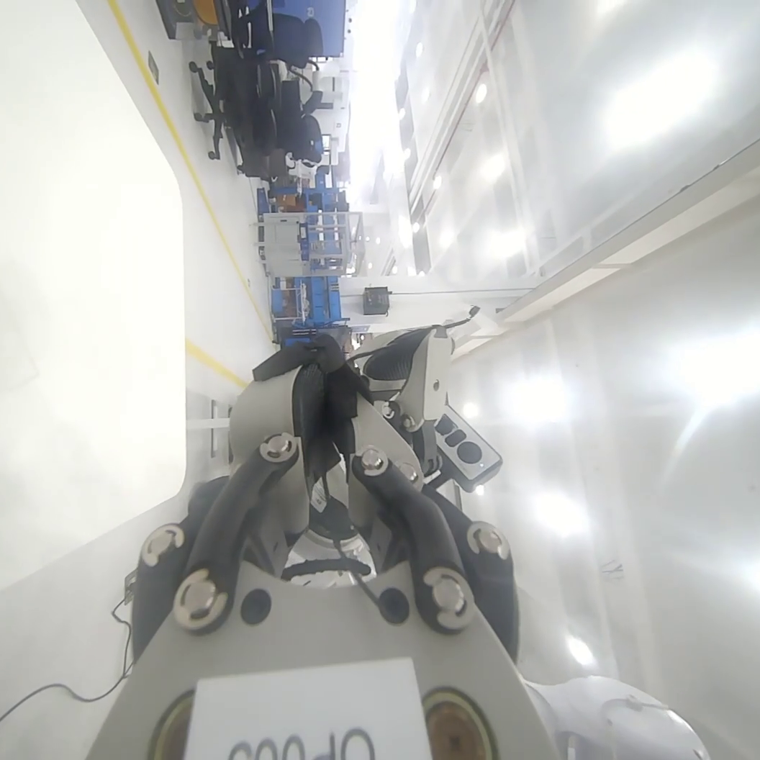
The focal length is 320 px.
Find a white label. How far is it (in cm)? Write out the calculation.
Pixel: (359, 711)
Opposite edges: (193, 709), (422, 709)
Span in pixels = 422 - 193 = 229 px
Physical span ≈ 3.4 cm
Depth = focal length · physical span / span in pixels = 320 · 3.4 / 229 = 4.8 cm
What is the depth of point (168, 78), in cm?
217.3
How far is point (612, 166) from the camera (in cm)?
376.8
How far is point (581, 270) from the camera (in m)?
4.160
